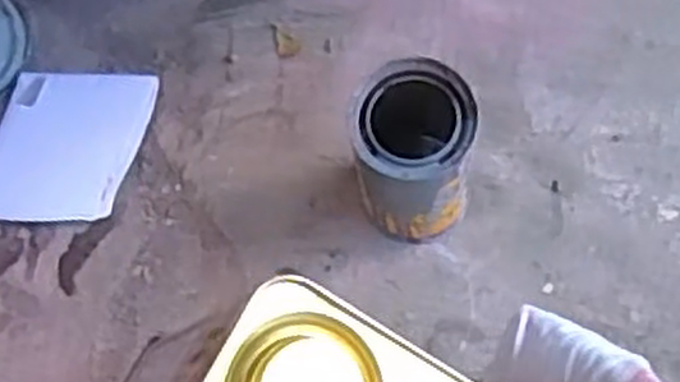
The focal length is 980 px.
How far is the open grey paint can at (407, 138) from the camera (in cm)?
60.0
